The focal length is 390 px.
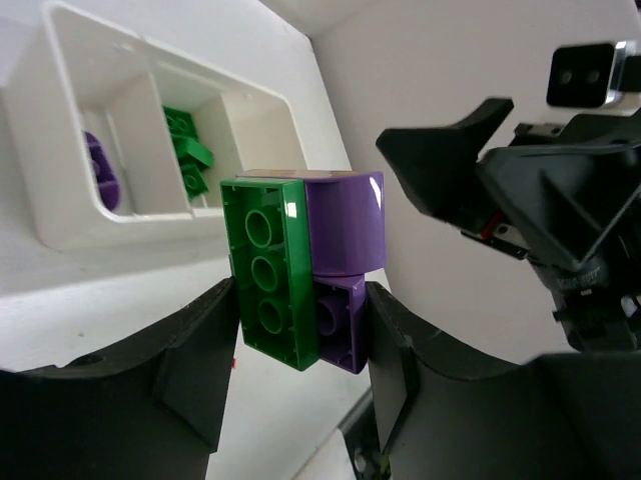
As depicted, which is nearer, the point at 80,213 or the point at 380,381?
the point at 380,381

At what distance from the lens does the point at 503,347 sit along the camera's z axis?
774mm

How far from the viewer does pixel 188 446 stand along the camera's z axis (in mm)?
94

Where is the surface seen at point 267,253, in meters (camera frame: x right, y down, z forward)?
(-0.018, 0.003, 0.131)

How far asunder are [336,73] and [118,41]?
674 millimetres

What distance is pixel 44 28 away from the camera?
224 millimetres

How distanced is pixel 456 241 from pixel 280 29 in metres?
0.54

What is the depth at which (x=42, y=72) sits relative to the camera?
9.19 inches

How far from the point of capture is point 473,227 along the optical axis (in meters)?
0.26

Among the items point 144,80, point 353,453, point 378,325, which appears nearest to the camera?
point 378,325

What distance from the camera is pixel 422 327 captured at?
96 millimetres

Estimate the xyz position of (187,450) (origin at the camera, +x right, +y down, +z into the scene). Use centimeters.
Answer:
(-3.2, 4.9, 9.3)

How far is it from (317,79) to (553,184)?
0.72 metres

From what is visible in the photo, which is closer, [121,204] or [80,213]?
[80,213]

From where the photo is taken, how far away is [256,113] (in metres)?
0.46

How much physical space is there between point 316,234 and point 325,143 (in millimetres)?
662

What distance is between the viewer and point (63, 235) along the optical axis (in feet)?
0.84

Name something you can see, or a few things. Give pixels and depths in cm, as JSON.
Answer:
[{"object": "green brick", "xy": [268, 272], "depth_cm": 13.4}]
